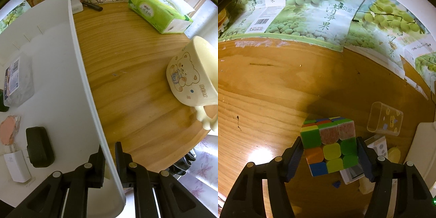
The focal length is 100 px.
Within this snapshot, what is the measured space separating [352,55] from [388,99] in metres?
0.104

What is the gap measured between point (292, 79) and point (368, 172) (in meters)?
0.146

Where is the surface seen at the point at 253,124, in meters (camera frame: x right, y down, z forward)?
(-0.114, 0.023, 0.130)

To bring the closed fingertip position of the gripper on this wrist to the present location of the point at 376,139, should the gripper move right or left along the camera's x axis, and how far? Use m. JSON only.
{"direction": "right", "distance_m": 0.073}

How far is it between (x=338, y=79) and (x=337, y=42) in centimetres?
6.8

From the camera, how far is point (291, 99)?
0.462ft

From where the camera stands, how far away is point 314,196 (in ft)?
0.487

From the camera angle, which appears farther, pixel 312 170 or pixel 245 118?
pixel 245 118

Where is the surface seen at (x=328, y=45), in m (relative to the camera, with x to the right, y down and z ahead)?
(0.003, -0.105, 0.149)

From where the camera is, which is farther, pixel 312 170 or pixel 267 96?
pixel 267 96

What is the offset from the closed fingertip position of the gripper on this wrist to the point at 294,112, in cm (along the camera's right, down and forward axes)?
(-4.9, -3.4, 1.2)

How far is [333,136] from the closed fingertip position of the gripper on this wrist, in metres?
0.035

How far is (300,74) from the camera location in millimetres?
142

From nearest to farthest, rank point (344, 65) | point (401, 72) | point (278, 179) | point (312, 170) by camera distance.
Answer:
point (278, 179) → point (312, 170) → point (344, 65) → point (401, 72)

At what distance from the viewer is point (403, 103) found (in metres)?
0.179

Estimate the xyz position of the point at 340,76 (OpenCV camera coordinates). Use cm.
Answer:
(2.1, -5.1, 15.3)

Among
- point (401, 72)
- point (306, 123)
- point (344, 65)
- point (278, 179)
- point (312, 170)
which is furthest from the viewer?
point (401, 72)

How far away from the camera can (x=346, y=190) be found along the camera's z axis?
0.160 m

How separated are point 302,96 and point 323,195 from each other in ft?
0.627

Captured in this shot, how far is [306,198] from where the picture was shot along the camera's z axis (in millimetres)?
146

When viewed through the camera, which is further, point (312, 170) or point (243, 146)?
point (243, 146)

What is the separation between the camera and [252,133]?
13.0 centimetres

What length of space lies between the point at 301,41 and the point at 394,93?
19.9 centimetres

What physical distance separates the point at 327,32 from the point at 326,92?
11.2 centimetres

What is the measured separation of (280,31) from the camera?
0.133 meters

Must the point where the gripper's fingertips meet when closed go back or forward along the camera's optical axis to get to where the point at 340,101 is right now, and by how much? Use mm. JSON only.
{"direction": "forward", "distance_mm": 24}

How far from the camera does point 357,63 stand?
15.8 centimetres
